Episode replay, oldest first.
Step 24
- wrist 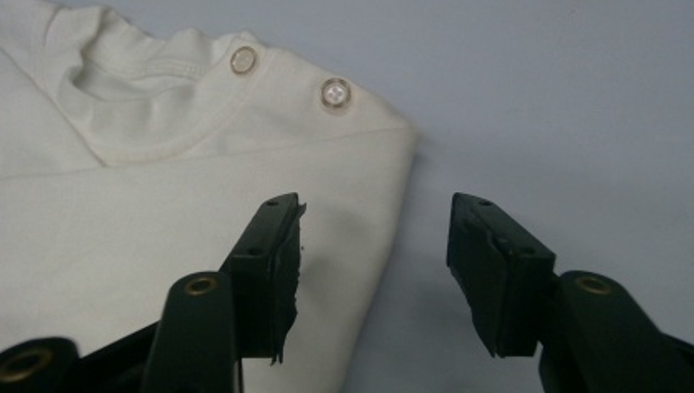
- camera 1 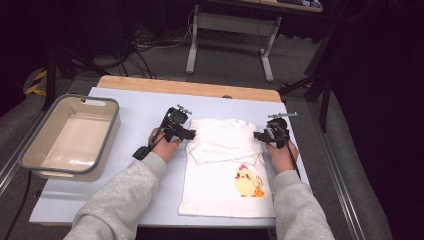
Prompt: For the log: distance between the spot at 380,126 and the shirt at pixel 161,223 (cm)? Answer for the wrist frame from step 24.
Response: 8.8

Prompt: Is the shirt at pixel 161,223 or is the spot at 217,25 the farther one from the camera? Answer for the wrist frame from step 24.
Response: spot at 217,25

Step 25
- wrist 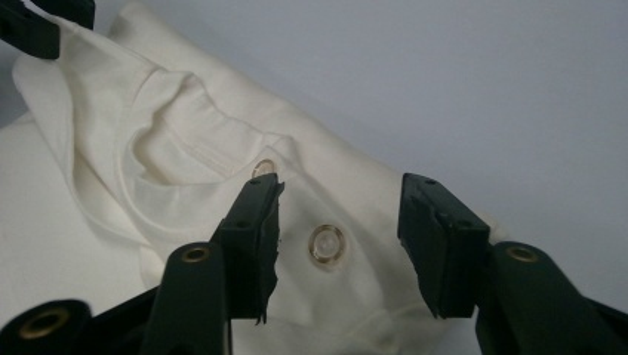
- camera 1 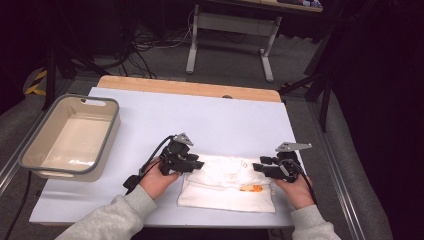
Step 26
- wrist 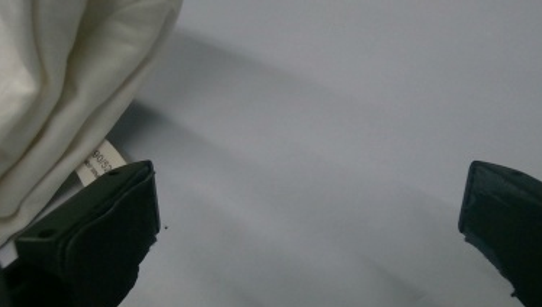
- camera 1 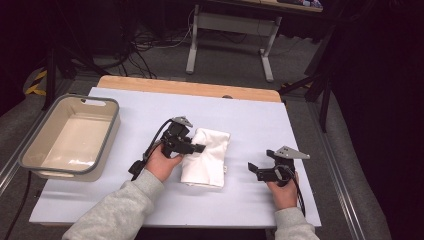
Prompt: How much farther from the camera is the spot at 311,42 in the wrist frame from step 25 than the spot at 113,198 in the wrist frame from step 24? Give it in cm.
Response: 6.8

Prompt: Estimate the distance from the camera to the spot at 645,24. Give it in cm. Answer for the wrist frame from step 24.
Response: 16.2

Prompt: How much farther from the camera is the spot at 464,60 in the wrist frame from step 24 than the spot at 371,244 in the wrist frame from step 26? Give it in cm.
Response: 4.1

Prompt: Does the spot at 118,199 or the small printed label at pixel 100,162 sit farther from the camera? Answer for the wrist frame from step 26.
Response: small printed label at pixel 100,162

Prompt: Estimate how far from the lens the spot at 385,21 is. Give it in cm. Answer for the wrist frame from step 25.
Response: 20.1

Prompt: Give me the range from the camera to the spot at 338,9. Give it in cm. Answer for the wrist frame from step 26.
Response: 24.4

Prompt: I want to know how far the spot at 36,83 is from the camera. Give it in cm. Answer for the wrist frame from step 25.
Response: 18.6

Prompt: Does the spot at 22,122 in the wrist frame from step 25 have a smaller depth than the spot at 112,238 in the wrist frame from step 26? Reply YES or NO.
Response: NO

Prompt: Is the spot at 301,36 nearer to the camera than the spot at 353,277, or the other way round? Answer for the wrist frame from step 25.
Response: spot at 353,277

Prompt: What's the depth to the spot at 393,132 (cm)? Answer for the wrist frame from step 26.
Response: 15.3

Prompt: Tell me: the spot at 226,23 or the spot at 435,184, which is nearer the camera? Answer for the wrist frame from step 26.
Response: spot at 435,184

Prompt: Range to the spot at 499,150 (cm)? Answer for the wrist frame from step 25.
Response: 14.7

